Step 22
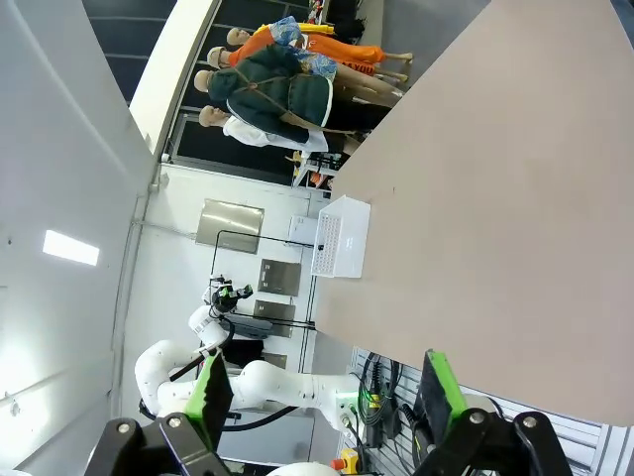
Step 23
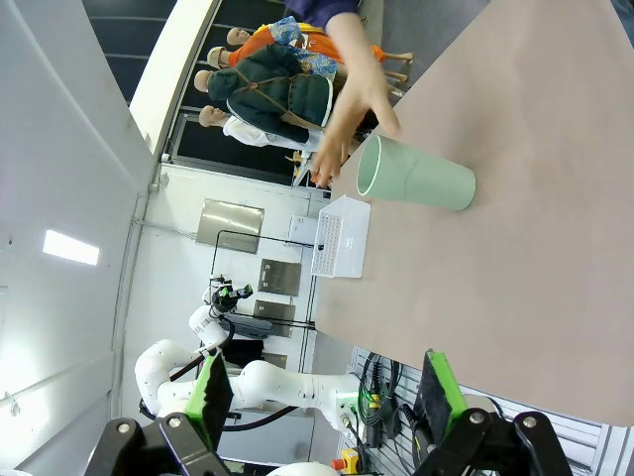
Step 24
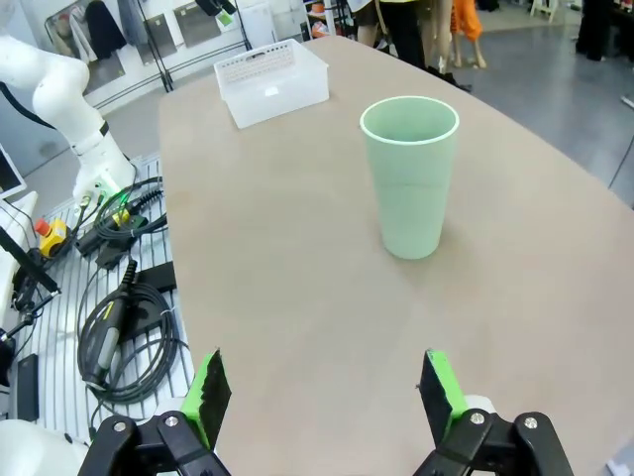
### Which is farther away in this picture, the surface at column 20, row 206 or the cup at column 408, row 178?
surface at column 20, row 206

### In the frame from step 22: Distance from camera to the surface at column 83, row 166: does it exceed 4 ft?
Yes

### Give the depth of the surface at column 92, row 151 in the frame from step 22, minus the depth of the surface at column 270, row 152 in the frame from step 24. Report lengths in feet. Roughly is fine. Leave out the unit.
6

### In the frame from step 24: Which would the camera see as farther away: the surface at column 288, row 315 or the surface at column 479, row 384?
surface at column 288, row 315

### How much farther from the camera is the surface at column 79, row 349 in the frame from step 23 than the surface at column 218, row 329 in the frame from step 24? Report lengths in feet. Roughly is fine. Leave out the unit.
8

